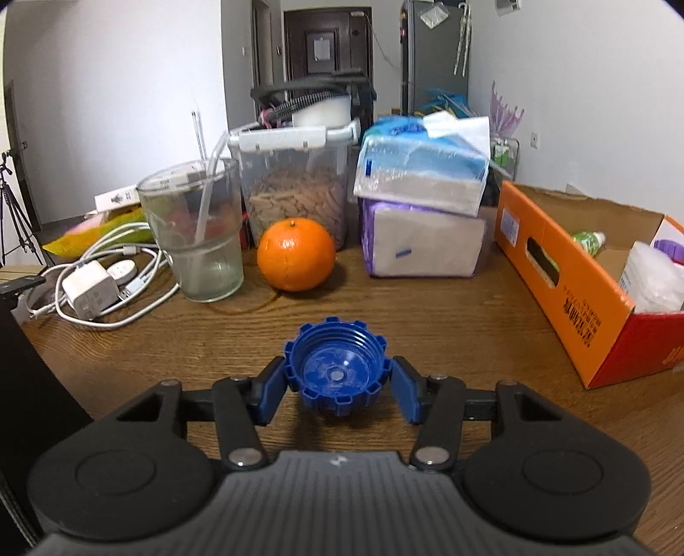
viewer distance to the point at (109,141) ... 2.09 m
distance between the point at (485,90) and the point at (399,18) ... 2.41 m
the point at (260,66) camera range ... 2.97 m
distance from camera to the point at (393,247) ... 0.26 m
the point at (534,66)/the point at (485,90) closer to camera ... The point at (534,66)
camera range to the point at (399,18) ... 3.13 m
the point at (598,177) distance to camera ... 0.96 m
